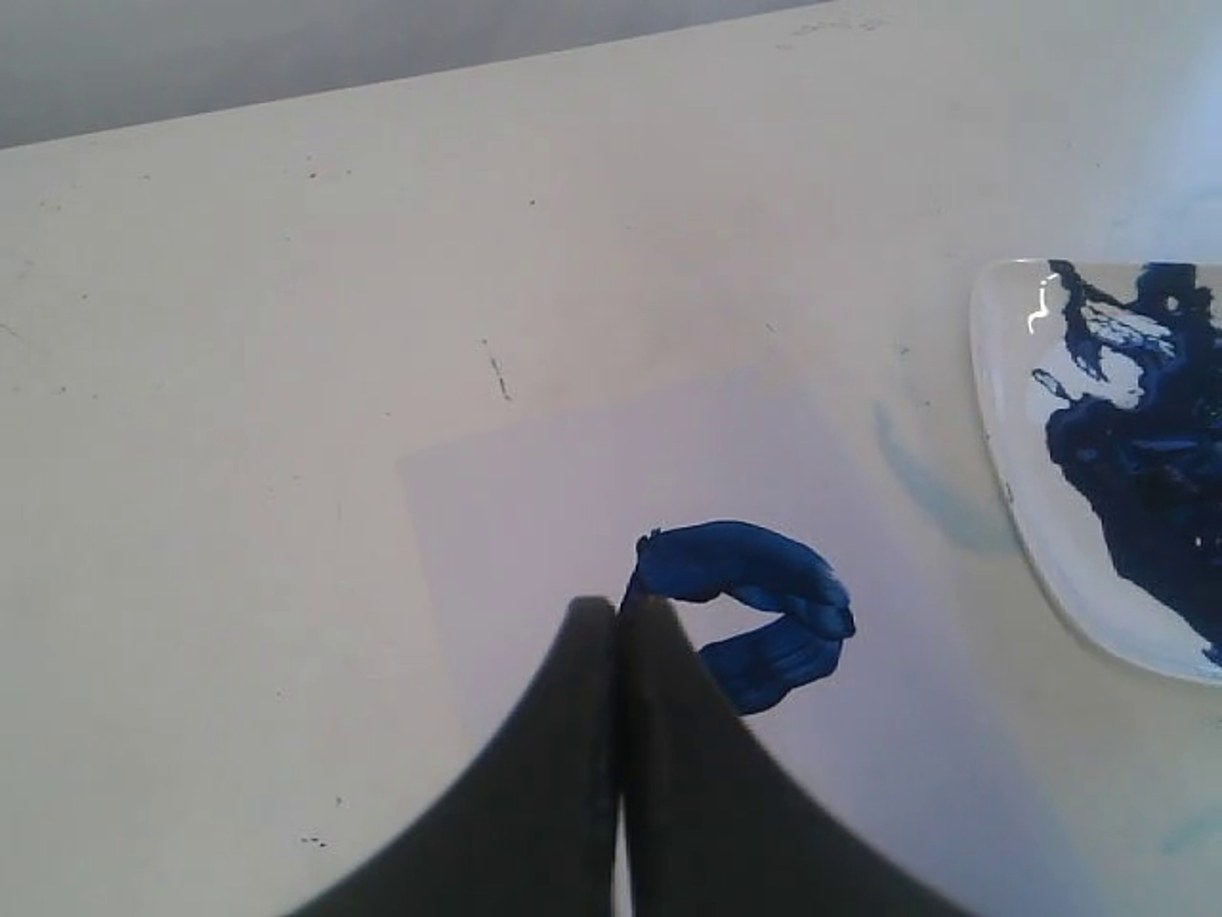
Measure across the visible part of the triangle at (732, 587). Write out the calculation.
Real span ≈ 9.2 cm
Edges: (675, 530), (822, 677)
Span in pixels = √((822 - 675)² + (677 - 530)²) = 208 px
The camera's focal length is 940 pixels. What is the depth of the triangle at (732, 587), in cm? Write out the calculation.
Distance = focal length · real span / span in pixels = 940 · 9.2 / 208 = 41.6 cm
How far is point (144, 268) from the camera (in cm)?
54.3
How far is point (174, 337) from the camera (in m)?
0.513
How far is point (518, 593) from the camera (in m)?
0.426
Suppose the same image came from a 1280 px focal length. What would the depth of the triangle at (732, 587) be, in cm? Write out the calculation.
Distance = focal length · real span / span in pixels = 1280 · 9.2 / 208 = 56.6 cm
